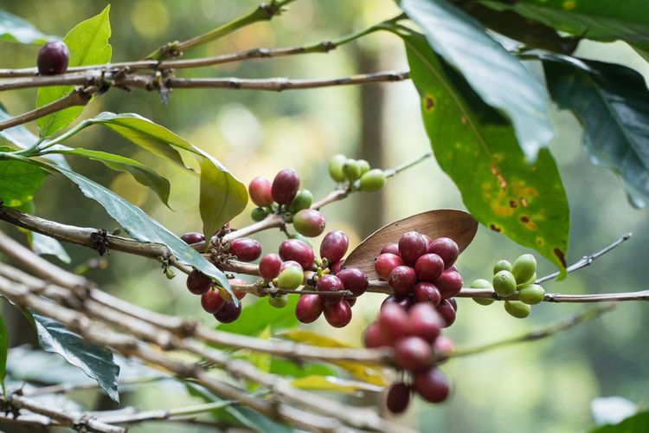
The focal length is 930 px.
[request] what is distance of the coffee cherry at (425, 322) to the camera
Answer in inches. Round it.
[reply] Close to 12 in.
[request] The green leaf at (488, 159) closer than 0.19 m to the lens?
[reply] No.
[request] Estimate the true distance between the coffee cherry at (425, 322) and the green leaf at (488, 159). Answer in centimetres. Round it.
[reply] About 17 cm apart.
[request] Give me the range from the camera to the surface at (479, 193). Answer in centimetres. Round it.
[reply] About 47 cm from the camera.
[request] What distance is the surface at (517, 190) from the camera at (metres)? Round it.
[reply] I'd say 0.46 m.
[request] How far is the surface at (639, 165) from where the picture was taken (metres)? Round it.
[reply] The camera is 0.45 m from the surface at (639, 165).
